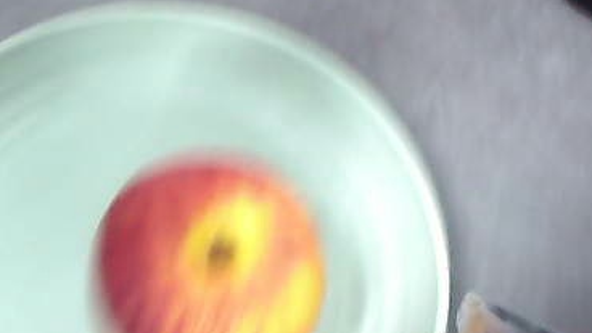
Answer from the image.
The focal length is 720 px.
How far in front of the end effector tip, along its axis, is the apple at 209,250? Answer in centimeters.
5.9 cm
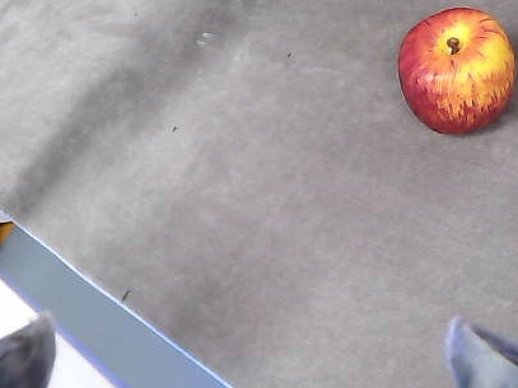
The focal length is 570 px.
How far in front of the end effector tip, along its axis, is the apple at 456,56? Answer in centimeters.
24.8 cm
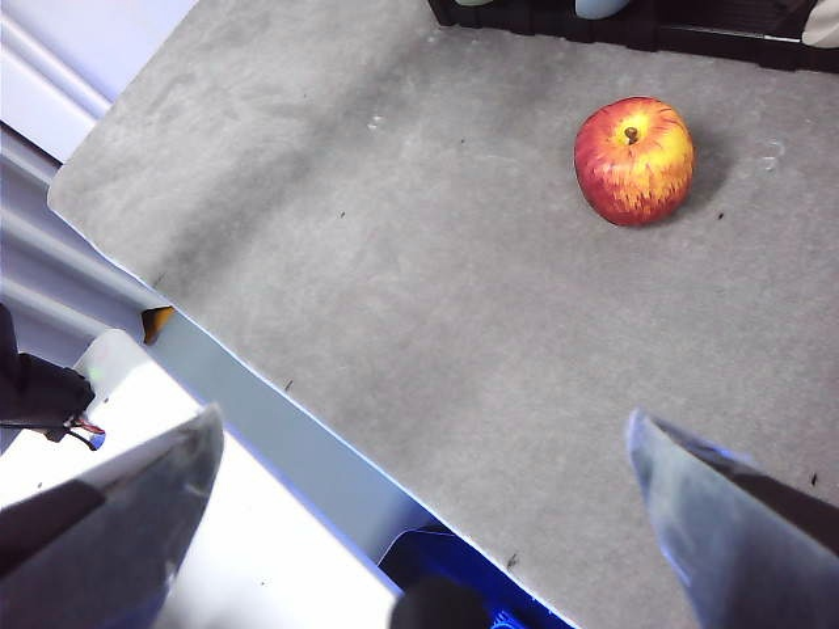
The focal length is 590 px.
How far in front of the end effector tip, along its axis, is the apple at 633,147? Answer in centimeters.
24.9 cm
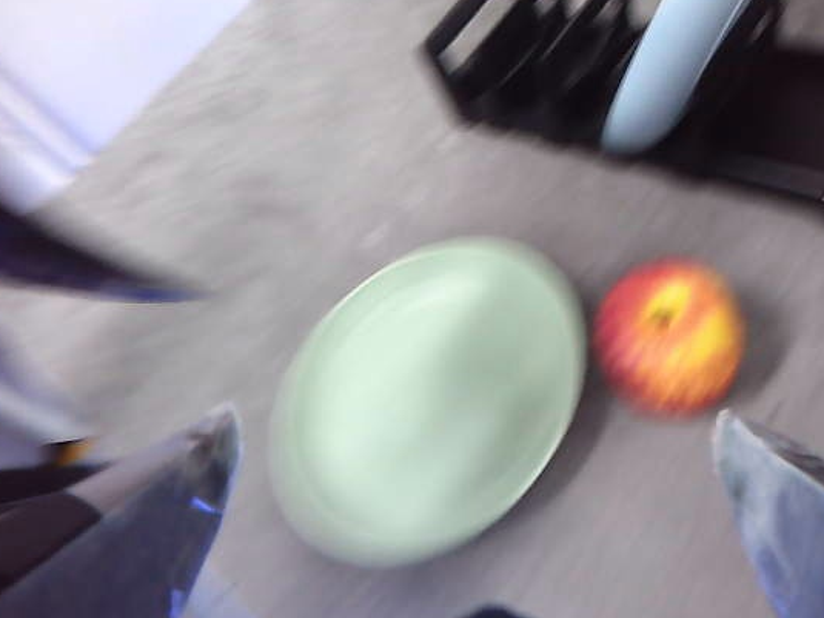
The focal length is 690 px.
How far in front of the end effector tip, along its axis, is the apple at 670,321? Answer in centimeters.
19.7 cm
